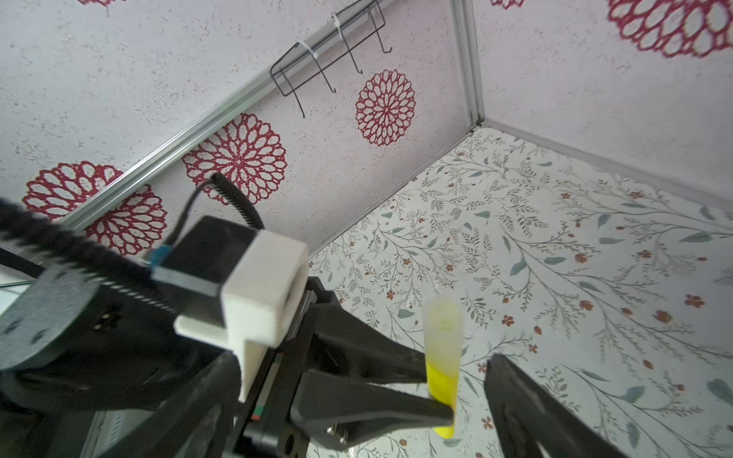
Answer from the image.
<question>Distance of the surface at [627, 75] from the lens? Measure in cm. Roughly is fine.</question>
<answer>41 cm</answer>
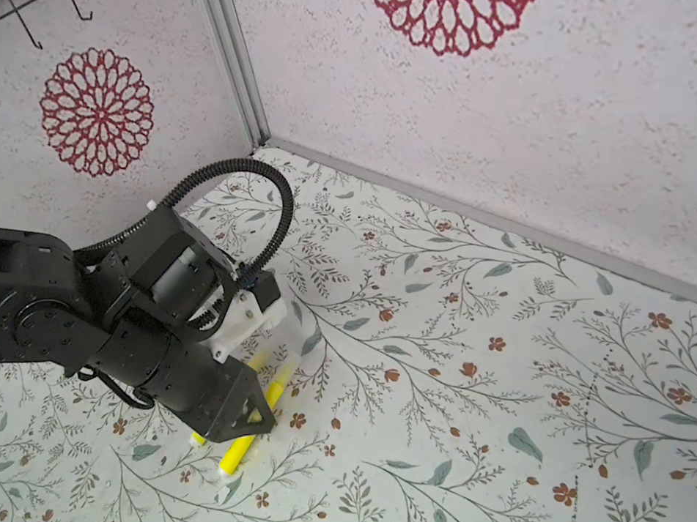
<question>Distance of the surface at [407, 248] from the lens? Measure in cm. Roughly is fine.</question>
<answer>63 cm</answer>
